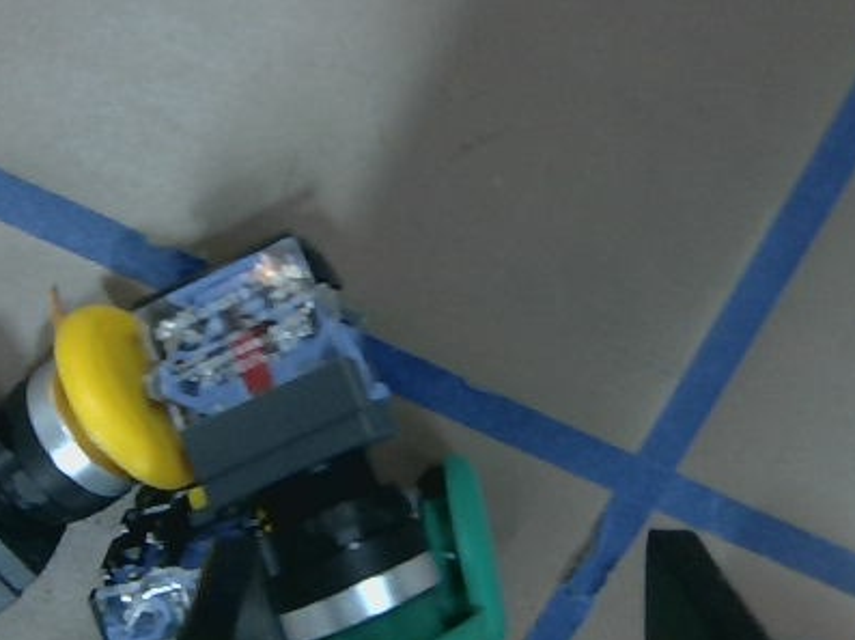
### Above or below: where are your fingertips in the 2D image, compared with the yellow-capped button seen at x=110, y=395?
Below.

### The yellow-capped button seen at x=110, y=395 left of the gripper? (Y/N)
Y

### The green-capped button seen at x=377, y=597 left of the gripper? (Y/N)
Y

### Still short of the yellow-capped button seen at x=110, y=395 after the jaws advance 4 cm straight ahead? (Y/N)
N

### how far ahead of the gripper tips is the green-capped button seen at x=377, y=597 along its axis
Roughly 0.9 cm.

